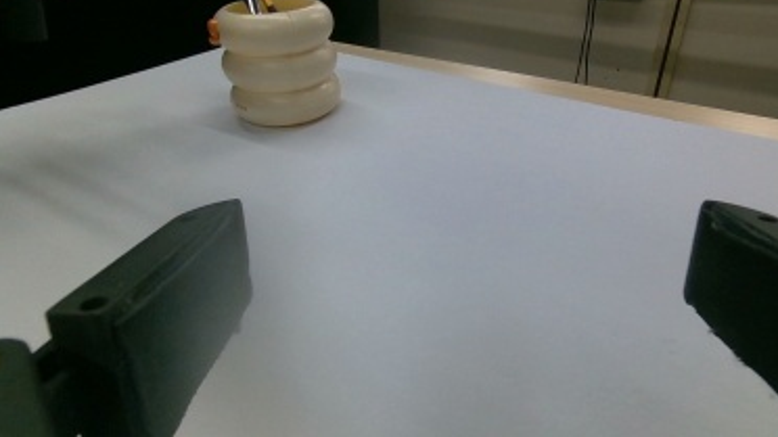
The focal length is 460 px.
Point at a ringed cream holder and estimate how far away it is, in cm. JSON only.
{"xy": [281, 55], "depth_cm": 37.4}
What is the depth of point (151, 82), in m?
0.528
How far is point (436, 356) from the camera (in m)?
0.204
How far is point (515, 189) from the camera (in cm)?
31.6
